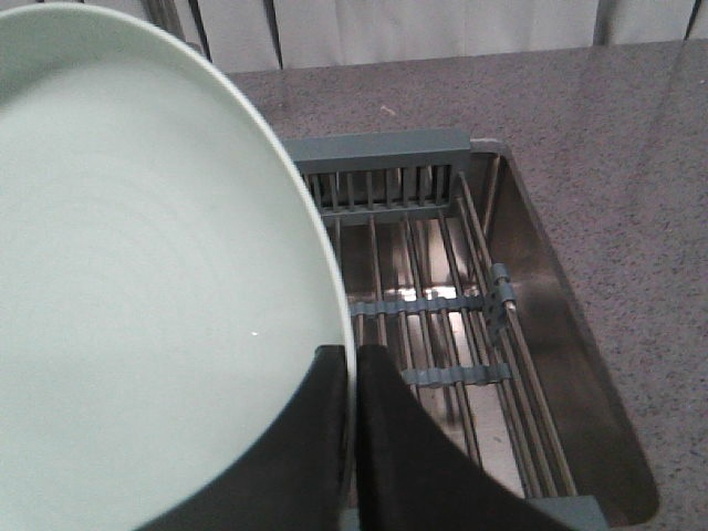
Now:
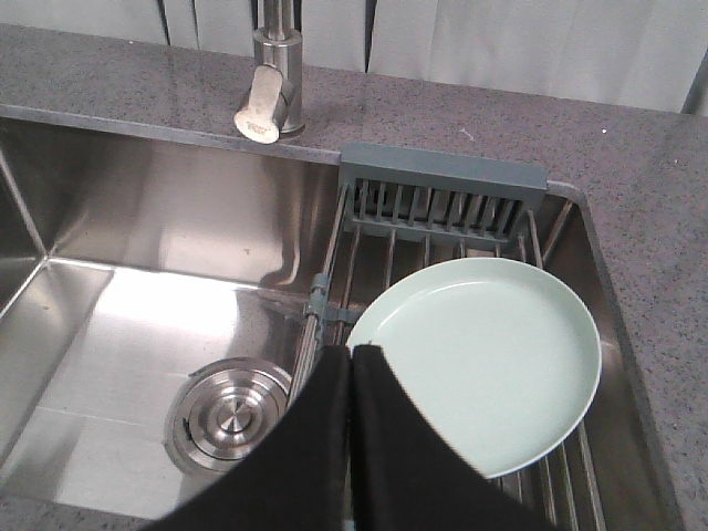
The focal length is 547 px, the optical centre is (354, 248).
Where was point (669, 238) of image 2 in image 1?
[594, 171]
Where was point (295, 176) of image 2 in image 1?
hidden
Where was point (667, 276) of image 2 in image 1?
[595, 207]
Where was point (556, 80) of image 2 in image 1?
[467, 38]
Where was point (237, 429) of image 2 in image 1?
hidden
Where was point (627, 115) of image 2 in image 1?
[541, 59]
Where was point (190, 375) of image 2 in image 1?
hidden
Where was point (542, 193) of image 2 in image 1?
[467, 152]
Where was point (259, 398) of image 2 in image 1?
hidden
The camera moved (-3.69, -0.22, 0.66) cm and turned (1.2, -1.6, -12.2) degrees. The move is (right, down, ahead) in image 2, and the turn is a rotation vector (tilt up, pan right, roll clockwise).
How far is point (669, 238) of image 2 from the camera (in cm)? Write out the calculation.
Match in image 1: (594, 171)
Lens distortion: small
With the camera's turn undone = (594, 171) rotated by (-1.2, 1.6, 12.2) degrees = (622, 236)
Disparity in x = 622 − 669 = -47 px
Pixels from centre = 622 − 354 = 268 px
Depth = (focal length × move right − pixels from centre × move ahead) / disparity = (547 × (-3.69) − 268 × 0.66) / (-47) = (-2018.43 − 176.88) / (-47) = -2195.31 / (-47) = 46.7 cm
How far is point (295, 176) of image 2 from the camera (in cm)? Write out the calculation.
Match in image 1: hidden, so can't triangulate
Depth by eye ≈ 55.2 cm
